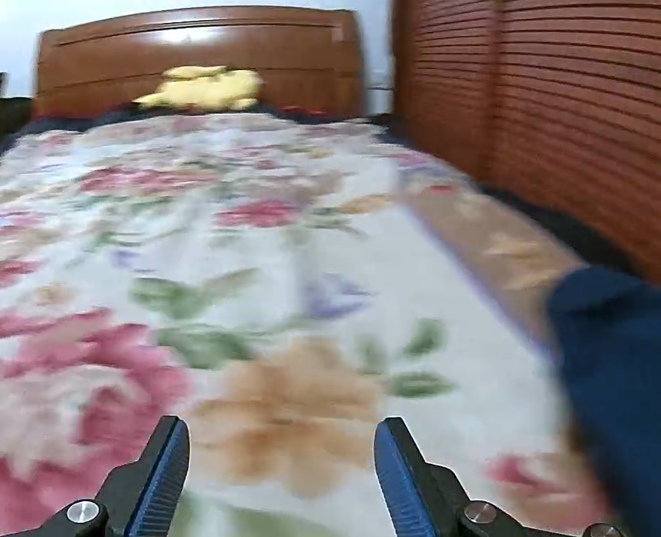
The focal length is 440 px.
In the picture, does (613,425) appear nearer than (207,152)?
Yes

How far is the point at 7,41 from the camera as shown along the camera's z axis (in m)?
1.498

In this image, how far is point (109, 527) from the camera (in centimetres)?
6.4

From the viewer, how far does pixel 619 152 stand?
1.877ft

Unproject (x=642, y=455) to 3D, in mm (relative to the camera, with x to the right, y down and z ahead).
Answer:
(231, 124, 240)

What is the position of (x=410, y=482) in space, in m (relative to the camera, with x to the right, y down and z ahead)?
(0.018, 0.046, 0.087)

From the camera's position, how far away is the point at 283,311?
0.500 meters

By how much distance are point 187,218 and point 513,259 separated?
53.1cm

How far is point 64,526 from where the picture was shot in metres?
0.059

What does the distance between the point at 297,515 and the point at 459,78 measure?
45.00 inches

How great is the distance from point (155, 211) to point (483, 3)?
0.910 metres

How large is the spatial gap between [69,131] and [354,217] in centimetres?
140.8

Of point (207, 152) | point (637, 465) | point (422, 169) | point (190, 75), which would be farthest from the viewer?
point (190, 75)

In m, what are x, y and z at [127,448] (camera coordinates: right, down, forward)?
(-0.158, 0.140, 0.301)

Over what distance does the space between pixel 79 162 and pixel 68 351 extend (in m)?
1.037

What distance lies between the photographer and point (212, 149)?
129.6cm

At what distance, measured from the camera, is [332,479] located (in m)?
0.294

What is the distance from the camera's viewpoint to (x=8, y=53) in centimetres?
152.6

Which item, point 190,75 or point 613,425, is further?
point 190,75

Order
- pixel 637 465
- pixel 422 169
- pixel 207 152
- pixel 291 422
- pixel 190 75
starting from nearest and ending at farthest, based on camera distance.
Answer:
pixel 637 465
pixel 291 422
pixel 422 169
pixel 207 152
pixel 190 75

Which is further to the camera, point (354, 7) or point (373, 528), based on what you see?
point (354, 7)

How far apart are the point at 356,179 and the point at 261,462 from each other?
686 mm

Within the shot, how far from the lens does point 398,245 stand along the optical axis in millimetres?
656
